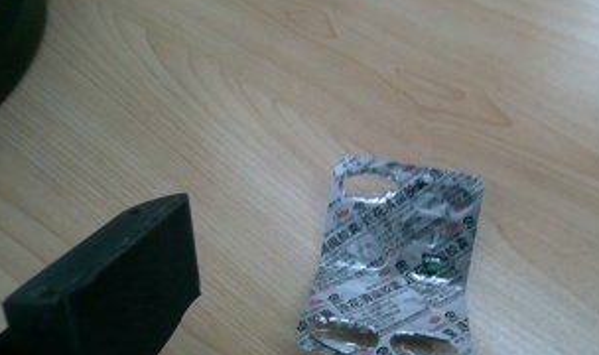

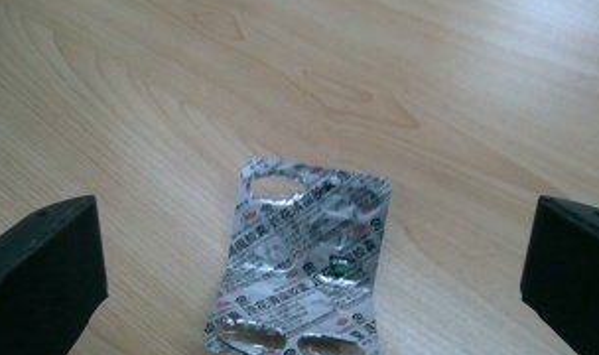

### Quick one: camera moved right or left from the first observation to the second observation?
right

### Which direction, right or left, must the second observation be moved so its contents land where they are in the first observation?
right

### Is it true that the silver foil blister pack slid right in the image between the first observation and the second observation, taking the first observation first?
no

